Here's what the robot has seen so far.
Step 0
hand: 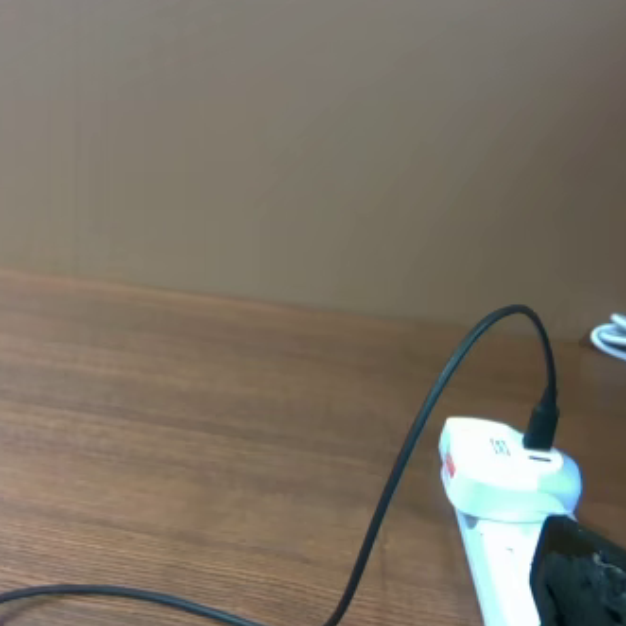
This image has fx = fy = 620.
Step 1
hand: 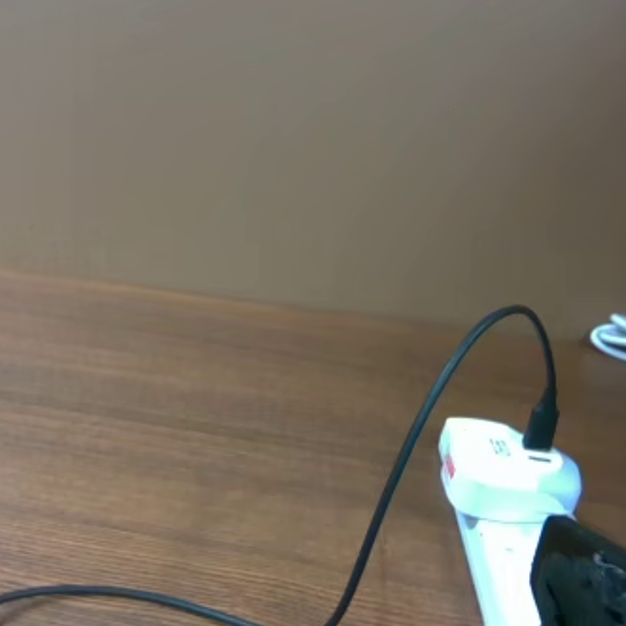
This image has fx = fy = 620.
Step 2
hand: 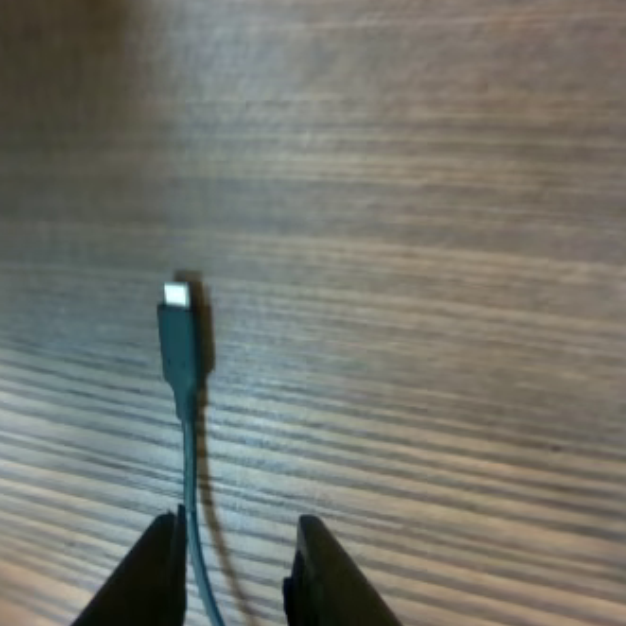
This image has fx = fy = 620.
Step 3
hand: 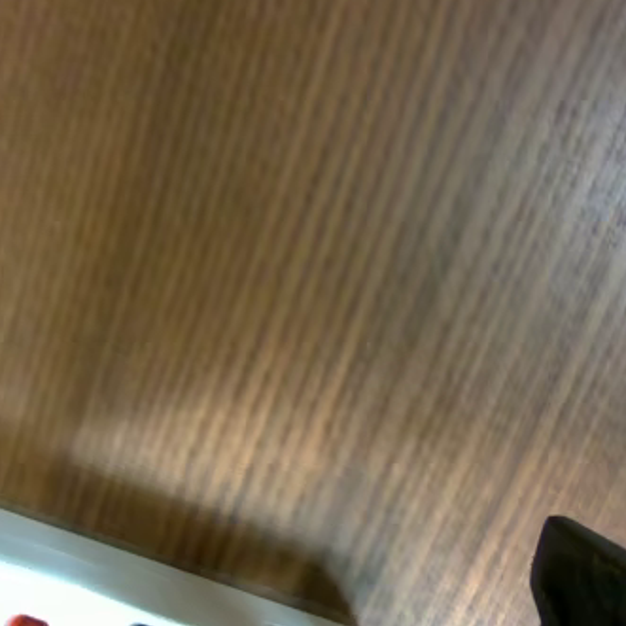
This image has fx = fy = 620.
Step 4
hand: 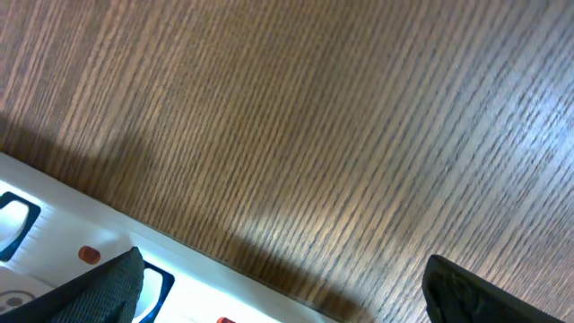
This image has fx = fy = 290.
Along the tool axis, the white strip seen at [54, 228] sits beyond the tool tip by 0.4 inches.
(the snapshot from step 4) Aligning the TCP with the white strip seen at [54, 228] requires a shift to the left.
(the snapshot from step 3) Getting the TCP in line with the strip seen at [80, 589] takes 1.1 inches left and 0.5 inches down.
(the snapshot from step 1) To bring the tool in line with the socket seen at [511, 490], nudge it right.
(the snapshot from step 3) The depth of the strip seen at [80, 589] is 4.0 inches.
